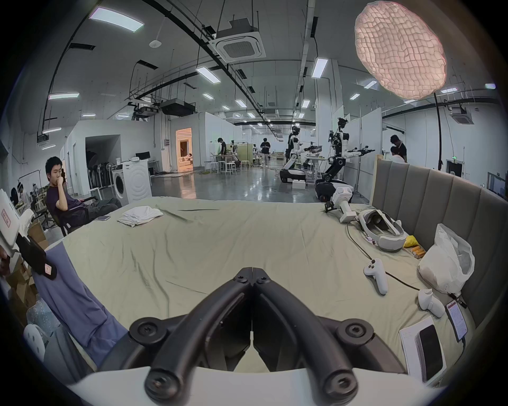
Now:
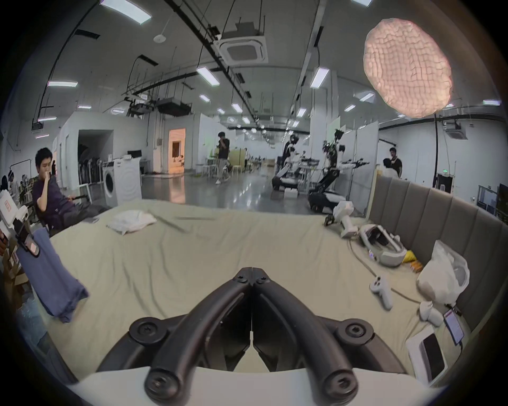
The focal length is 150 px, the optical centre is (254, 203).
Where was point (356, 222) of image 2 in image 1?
[356, 208]
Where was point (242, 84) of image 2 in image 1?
[243, 80]
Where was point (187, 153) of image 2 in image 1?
[195, 152]
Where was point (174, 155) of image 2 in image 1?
[182, 154]
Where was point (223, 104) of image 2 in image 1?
[227, 100]
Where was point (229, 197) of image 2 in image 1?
[240, 192]
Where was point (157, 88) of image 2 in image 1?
[160, 90]
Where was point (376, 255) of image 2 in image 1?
[374, 240]
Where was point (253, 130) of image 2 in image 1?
[260, 124]
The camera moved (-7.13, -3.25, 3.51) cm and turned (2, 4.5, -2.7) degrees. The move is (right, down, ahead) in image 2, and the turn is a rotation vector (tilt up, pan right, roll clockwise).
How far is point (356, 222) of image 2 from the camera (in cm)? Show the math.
In image 1: (356, 208)
Lens distortion: too large to triangulate
Depth by eye ≈ 86.7 cm
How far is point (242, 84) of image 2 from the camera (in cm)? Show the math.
In image 1: (243, 80)
Lens distortion: too large to triangulate
Depth by eye ≈ 535.5 cm
